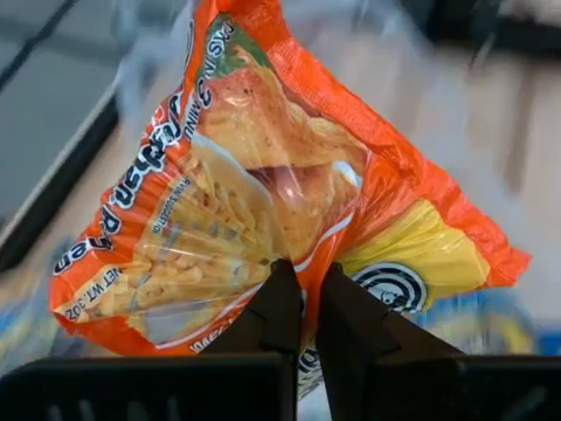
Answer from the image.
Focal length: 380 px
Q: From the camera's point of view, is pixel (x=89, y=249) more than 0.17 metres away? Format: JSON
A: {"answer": false}
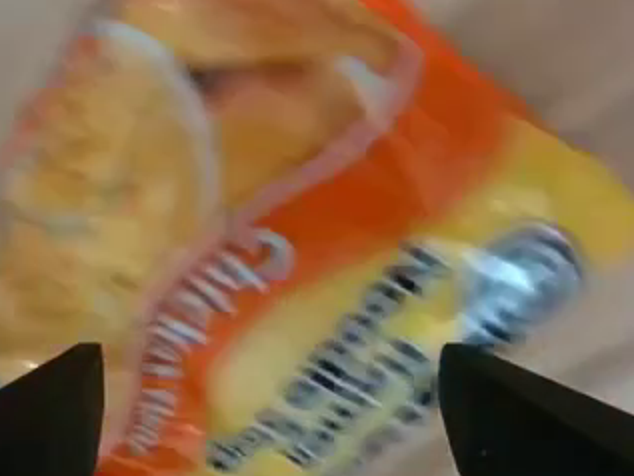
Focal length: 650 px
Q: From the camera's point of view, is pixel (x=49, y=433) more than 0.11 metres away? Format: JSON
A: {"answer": false}
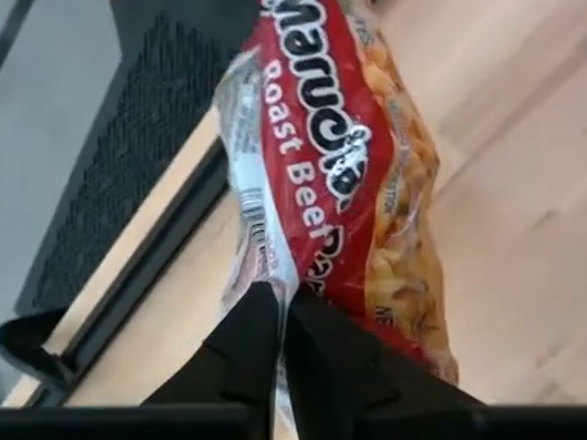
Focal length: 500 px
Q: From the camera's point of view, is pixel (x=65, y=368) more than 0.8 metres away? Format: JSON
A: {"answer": false}
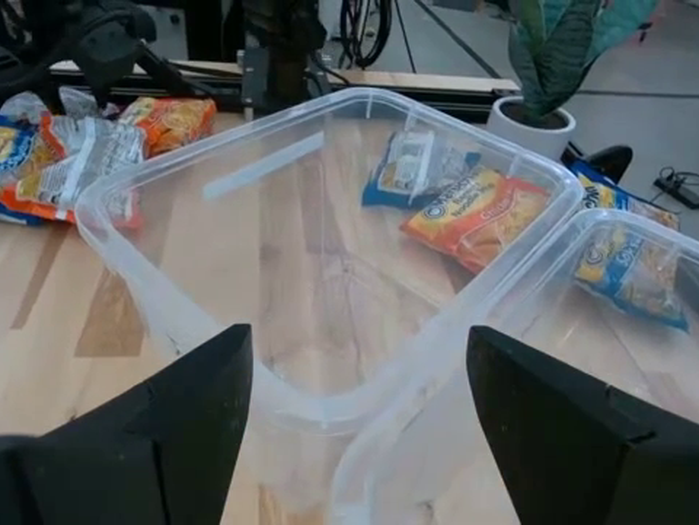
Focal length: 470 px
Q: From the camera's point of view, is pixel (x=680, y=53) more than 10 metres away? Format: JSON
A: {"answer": false}
